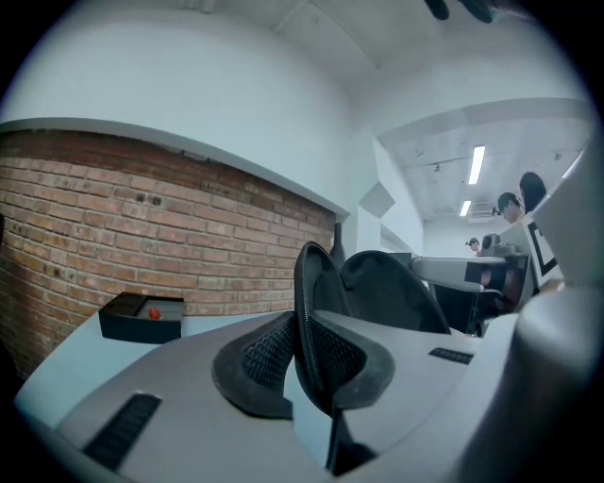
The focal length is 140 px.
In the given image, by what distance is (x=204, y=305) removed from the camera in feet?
1.68

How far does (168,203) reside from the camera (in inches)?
17.35

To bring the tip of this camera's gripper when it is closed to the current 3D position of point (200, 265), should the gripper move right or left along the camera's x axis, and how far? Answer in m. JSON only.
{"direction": "left", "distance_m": 0.419}

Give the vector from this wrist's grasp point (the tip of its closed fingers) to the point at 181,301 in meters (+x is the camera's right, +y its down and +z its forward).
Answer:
(-0.477, 0.188, 0.336)

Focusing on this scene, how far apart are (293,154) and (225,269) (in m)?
0.66

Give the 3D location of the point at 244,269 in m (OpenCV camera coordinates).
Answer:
(-0.258, 0.134, 0.641)

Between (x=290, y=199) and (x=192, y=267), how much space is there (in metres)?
0.61

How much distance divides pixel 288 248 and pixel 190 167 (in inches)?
24.90

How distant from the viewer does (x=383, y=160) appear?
1.02 m

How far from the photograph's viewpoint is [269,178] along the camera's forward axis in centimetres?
65.5

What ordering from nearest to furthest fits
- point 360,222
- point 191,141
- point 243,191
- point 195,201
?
point 191,141, point 195,201, point 243,191, point 360,222

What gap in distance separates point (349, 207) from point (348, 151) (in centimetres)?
52.6

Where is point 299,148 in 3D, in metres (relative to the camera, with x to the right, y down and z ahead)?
(0.000, -0.510, 0.706)

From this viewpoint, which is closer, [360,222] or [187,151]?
[187,151]

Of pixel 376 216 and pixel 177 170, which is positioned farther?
pixel 376 216

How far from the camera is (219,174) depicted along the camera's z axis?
0.57 metres

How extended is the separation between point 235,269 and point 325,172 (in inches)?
29.78

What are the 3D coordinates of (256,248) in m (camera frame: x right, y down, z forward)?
(-0.214, 0.038, 0.683)

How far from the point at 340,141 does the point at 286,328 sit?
1.29 m

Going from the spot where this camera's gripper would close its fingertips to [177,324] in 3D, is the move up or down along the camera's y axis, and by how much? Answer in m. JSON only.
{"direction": "down", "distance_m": 0.182}

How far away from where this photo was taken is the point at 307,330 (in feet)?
0.30

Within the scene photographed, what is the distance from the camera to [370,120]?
1.03 meters

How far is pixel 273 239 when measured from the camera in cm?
74.4

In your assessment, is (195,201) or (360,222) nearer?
(195,201)

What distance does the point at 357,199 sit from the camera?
38.20 inches

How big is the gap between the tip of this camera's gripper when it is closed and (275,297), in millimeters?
689

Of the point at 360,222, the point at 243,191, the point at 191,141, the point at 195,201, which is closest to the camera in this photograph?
the point at 191,141
